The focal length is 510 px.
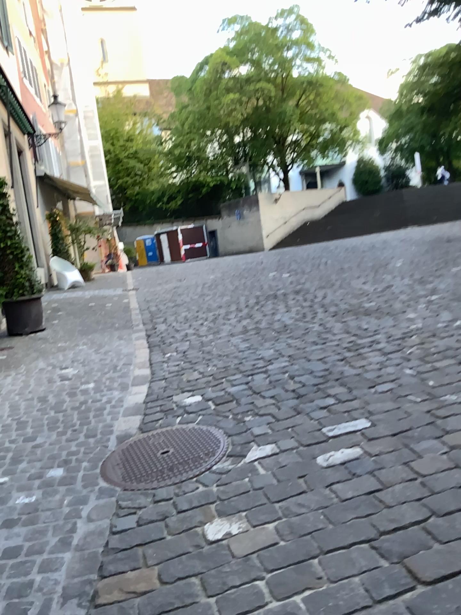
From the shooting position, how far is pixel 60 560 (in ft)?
6.61

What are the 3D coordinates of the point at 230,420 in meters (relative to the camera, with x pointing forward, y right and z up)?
(3.10, 0.01, -0.73)

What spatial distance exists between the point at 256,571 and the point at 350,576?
324 millimetres

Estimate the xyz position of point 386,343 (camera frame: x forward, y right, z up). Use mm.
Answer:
(4027, 1243, -338)

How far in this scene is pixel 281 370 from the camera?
3.84 metres

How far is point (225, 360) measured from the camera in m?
4.30

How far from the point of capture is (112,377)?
431cm

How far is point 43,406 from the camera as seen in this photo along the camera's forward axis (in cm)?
376

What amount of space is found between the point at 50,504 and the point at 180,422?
97cm

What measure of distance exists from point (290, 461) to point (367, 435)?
0.44m

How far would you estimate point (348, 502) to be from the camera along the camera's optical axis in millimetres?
2086

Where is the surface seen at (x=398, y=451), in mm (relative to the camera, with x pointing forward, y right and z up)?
(2406, 800, -713)

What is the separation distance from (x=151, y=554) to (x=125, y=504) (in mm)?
419

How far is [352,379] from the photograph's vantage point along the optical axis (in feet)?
11.1

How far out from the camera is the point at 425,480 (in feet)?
7.09

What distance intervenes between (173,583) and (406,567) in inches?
31.8

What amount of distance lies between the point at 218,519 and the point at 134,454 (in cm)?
87

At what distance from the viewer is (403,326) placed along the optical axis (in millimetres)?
4395
